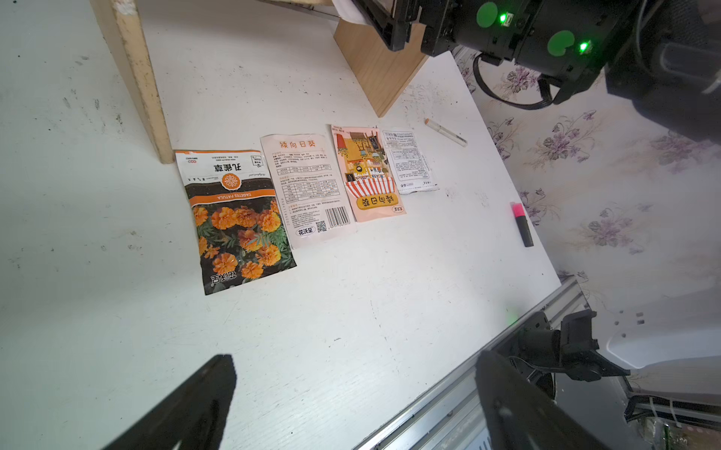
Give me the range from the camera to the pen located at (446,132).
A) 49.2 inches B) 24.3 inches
B
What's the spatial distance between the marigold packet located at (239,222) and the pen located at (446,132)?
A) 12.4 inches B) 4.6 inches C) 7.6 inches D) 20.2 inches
D
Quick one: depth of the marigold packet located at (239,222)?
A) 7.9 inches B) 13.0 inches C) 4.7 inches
B
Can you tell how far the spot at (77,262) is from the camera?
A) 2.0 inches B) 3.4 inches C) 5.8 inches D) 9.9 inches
D
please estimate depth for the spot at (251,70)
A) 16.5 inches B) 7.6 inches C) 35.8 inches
A
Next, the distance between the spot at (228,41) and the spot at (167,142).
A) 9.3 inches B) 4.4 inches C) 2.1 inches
A
